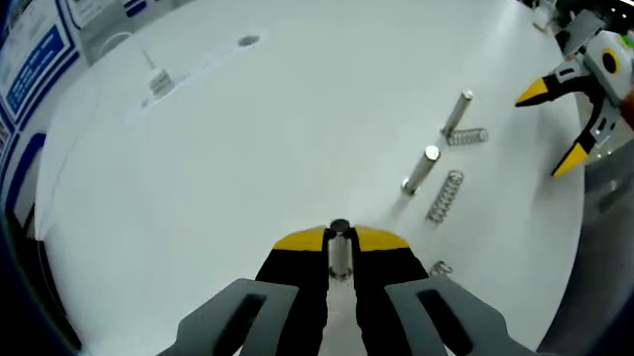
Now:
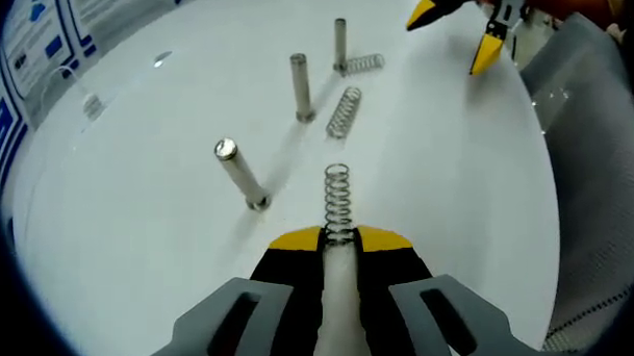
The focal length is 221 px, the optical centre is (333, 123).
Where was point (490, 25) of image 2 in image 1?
[583, 134]
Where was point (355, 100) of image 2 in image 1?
[457, 185]
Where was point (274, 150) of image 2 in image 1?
[376, 220]
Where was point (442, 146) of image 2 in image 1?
[506, 245]
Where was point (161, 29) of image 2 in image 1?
[245, 0]
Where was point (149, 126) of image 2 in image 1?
[232, 139]
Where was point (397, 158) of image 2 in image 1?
[471, 251]
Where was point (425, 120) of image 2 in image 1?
[502, 216]
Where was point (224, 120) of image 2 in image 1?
[326, 167]
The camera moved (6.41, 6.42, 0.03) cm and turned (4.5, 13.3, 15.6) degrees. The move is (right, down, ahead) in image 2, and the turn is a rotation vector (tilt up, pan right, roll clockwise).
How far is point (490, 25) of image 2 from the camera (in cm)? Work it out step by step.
In image 1: (583, 134)
Lens distortion: too large to triangulate
Depth ≈ 17.5 cm
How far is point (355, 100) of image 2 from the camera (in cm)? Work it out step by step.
In image 1: (457, 185)
Lens distortion: too large to triangulate
Depth ≈ 19.8 cm
